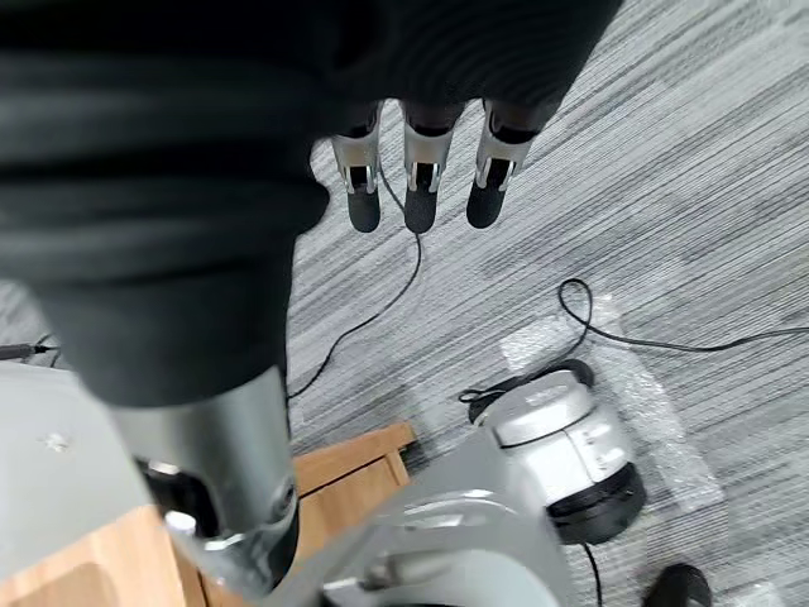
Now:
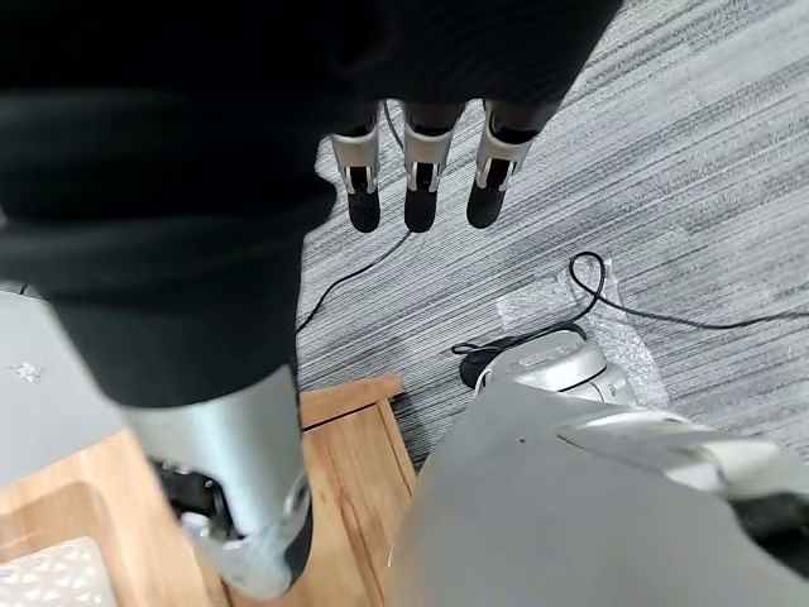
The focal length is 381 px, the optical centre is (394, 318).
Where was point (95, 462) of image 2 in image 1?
[105, 543]
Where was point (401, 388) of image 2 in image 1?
[411, 437]
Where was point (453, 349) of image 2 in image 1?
[459, 396]
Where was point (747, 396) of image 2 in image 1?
[768, 426]
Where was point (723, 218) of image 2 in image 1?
[718, 245]
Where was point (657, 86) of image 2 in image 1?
[635, 125]
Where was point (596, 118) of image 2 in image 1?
[578, 160]
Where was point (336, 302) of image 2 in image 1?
[345, 354]
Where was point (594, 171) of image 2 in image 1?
[583, 210]
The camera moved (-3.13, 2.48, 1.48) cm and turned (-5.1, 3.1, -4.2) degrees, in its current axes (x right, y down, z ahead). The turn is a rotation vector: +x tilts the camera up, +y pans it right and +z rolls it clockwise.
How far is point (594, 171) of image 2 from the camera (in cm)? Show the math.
Match in image 1: (583, 210)
Lens distortion: small
With the camera's turn undone = (583, 210) rotated by (5.1, -3.1, 4.2) degrees = (571, 189)
Shift in x = 571 - 594 = -23 px
Pixels from centre = 571 - 394 = 177 px
Depth = (focal length * move right - pixels from centre * move ahead) / shift = (381 * (-3.13) - 177 * 1.48) / (-23) = (-1192.53 - 261.96) / (-23) = -1454.49 / (-23) = 63.2 cm
